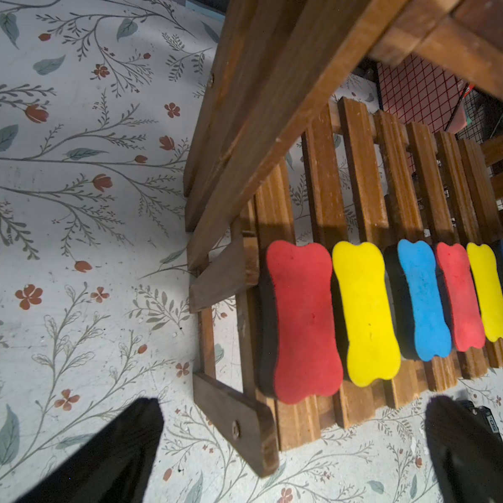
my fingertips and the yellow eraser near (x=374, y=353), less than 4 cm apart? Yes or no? No
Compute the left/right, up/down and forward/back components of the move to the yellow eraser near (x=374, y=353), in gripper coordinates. Right 4.5 cm, down 2.3 cm, forward 4.7 cm
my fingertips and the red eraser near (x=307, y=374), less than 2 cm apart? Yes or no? No
